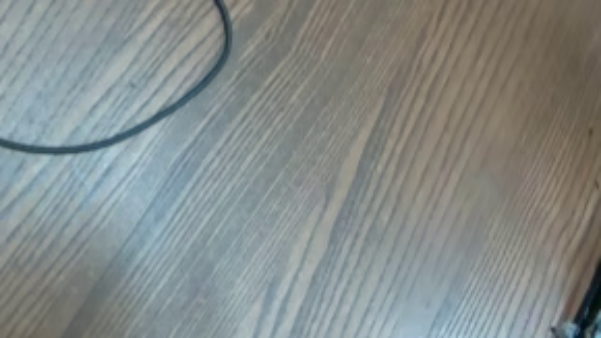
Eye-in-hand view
depth of point (407, 224)
I need it in inches. A rough figure will do. Just the number.
18

Straight-line distance, point (585, 166) to point (220, 71) (inches)? A rough figure will do. Just the number.
11

Which is further off, point (220, 71) or point (585, 166)?
point (585, 166)

